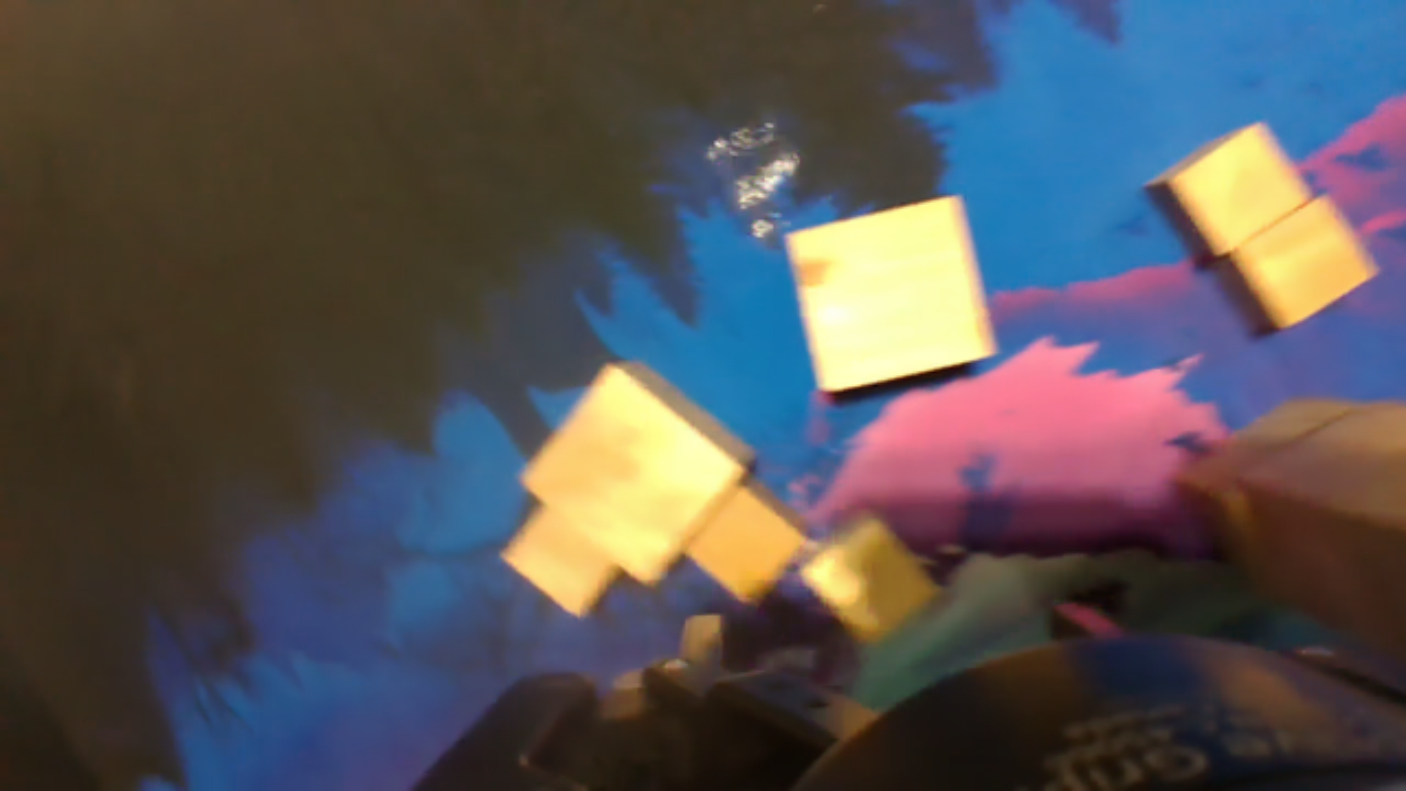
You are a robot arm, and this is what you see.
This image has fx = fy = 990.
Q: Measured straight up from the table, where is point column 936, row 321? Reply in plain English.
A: Its height is 4.8 cm.
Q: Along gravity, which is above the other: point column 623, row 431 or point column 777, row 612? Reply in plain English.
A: Point column 623, row 431 is higher.
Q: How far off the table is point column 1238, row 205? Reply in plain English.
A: It's 2.9 cm up.
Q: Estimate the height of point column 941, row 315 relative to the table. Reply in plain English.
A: Its height is 4.8 cm.
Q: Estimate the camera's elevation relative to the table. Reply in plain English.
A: The camera is at 34.8 cm.
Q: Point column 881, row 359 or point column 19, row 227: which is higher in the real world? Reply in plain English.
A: Point column 881, row 359 is higher.
